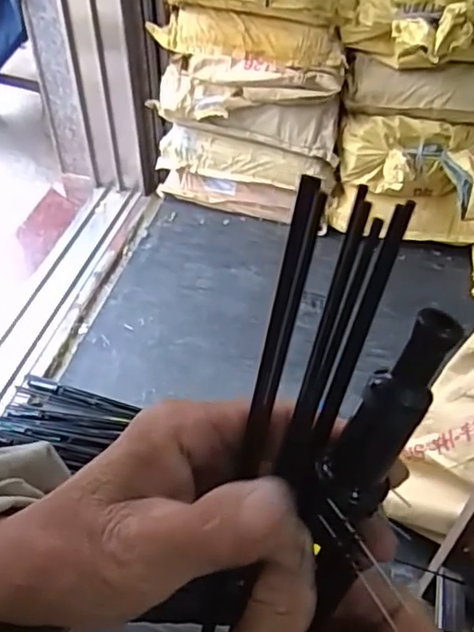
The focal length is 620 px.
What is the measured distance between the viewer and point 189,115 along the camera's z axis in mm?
1612

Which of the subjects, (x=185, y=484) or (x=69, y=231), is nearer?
(x=185, y=484)

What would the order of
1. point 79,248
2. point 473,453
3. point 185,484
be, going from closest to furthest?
1. point 185,484
2. point 473,453
3. point 79,248

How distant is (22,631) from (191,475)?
10.5 cm

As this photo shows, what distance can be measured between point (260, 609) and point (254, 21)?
1.576 meters

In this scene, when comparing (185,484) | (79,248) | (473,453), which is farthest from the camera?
(79,248)

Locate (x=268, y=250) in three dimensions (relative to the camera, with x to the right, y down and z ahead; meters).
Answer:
(0.092, -0.169, 1.710)

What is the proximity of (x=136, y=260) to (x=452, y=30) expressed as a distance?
94.0 cm

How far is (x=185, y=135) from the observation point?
5.568 ft

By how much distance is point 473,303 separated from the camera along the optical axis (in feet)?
5.295

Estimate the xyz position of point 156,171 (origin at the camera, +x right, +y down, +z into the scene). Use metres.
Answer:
(-0.216, -0.395, 1.829)

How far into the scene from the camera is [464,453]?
872mm

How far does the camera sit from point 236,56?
1.548 m

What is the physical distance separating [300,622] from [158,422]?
0.074 meters

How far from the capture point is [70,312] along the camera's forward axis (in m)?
1.515

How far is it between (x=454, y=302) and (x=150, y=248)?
835 millimetres

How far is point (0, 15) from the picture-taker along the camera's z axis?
5.908 ft

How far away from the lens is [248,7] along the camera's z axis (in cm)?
150.7

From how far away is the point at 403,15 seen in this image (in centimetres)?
137.5

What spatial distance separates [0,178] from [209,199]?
2.495ft

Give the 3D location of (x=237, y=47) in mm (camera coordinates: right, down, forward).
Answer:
(12, -627, 1546)

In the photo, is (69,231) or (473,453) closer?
(473,453)
